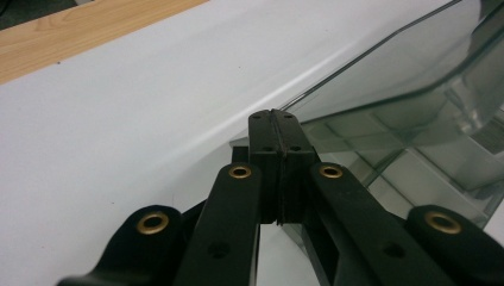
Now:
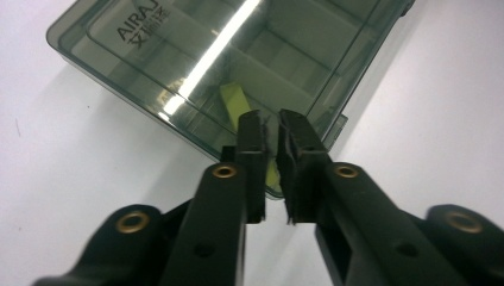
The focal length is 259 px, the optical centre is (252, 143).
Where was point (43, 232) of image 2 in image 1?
out of view
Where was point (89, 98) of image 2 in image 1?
hidden
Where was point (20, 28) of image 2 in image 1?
[195, 126]
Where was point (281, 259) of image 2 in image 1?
out of view
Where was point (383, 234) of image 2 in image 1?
on the gripper
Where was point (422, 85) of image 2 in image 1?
out of view
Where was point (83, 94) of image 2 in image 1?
hidden
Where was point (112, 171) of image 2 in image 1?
hidden
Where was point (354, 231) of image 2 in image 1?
on the gripper
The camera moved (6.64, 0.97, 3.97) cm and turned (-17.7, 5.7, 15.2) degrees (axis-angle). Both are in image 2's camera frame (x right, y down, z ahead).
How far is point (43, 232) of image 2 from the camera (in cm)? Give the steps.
In image 1: out of view, so can't triangulate
Depth by eye ~ 14.0 cm
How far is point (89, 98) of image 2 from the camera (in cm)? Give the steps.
In image 1: hidden, so can't triangulate
Depth by eye ~ 15.8 cm
